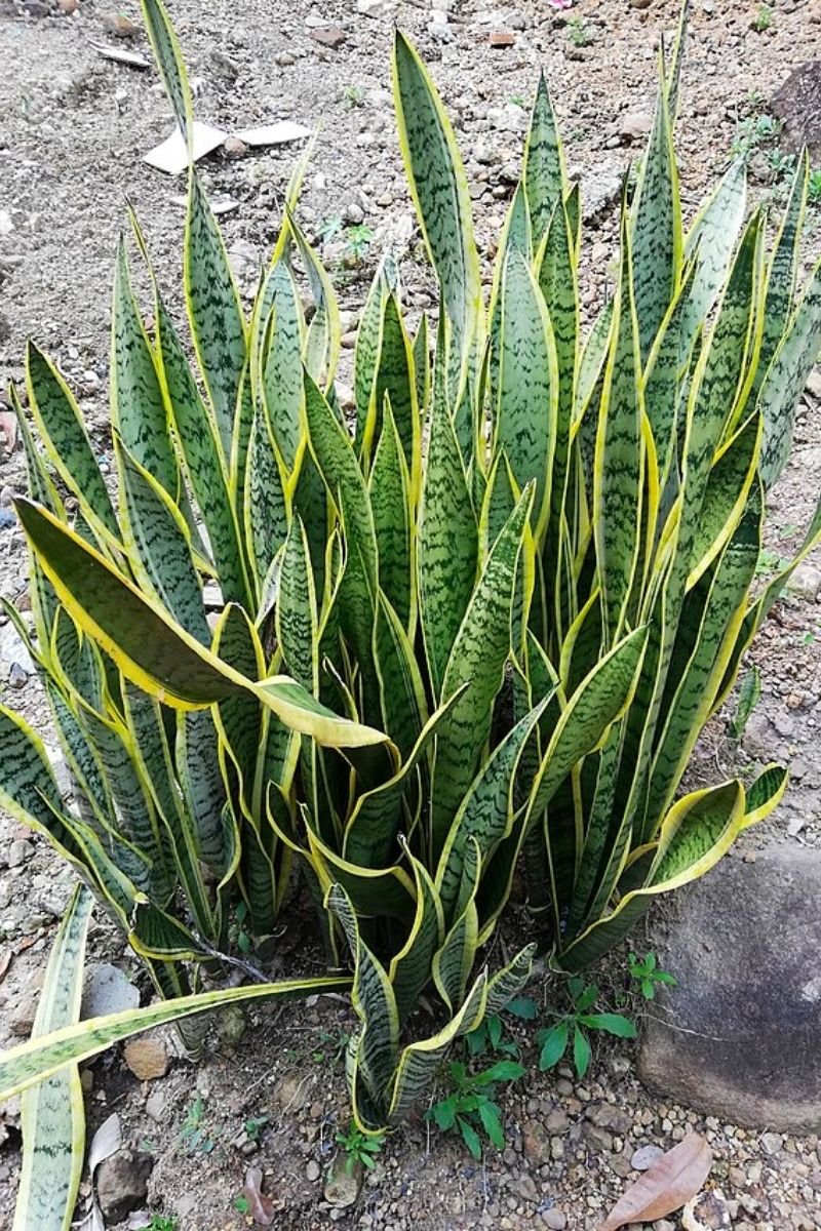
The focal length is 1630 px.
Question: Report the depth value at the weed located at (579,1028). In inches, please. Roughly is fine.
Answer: 44 inches

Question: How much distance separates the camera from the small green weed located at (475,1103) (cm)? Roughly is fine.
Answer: 107 centimeters

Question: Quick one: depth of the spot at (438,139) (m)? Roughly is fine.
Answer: 1.14 meters

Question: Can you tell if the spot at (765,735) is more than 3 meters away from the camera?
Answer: No

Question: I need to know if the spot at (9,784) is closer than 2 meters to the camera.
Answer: Yes

